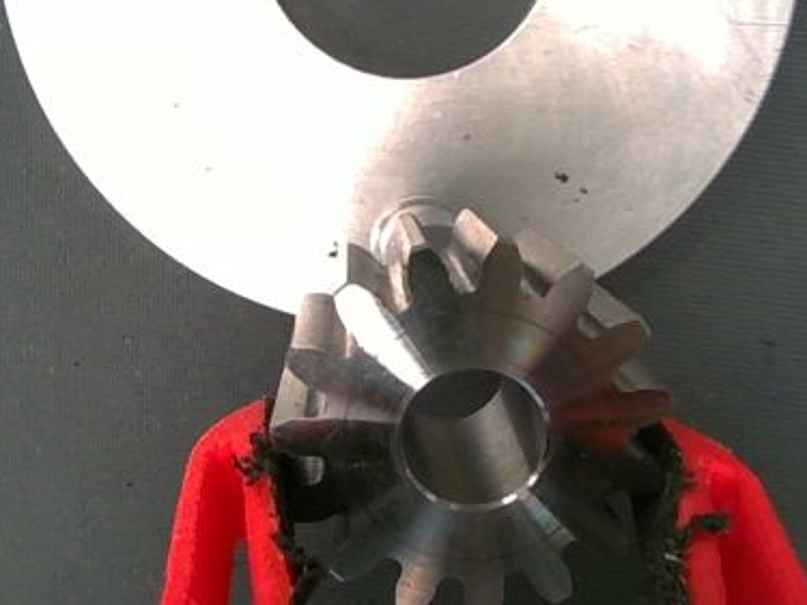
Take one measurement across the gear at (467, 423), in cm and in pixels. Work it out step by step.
Actual size ≈ 3.8 cm
Endpoints: (294, 336), (625, 502)
Size in the image = sqrt((625 - 294)^2 + (502 - 336)^2) = 370 px
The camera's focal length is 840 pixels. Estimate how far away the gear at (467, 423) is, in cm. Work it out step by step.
Distance from the camera = focal length * actual size / size in the image = 840 * 3.8 / 370 = 8.6 cm
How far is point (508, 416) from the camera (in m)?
0.085
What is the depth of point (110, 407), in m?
0.150
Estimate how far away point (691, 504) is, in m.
0.078
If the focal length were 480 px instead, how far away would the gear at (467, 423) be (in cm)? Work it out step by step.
Distance from the camera = focal length * actual size / size in the image = 480 * 3.8 / 370 = 4.9 cm
